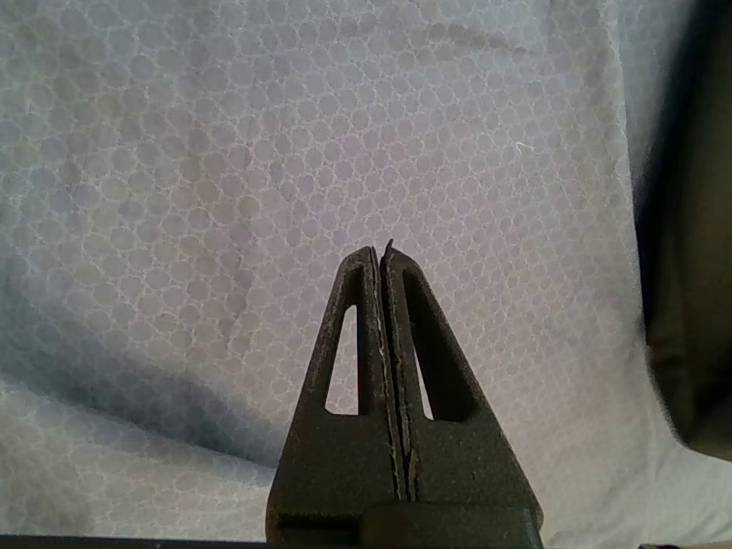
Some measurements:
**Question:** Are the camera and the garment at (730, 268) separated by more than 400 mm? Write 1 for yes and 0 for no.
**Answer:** 0

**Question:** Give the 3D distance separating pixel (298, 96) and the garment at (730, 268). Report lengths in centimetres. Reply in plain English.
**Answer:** The Euclidean distance from pixel (298, 96) to the garment at (730, 268) measures 23.0 cm.

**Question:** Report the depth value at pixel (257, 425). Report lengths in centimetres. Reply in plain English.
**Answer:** Pixel (257, 425) appears at a camera distance of 17.5 cm.

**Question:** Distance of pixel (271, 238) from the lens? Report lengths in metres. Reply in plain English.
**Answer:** The depth of pixel (271, 238) is 0.167 m.

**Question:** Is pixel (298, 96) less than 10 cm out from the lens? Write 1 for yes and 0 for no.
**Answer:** 0

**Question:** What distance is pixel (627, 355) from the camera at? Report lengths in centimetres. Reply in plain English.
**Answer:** From where the picture was taken, pixel (627, 355) is about 28.1 cm away.

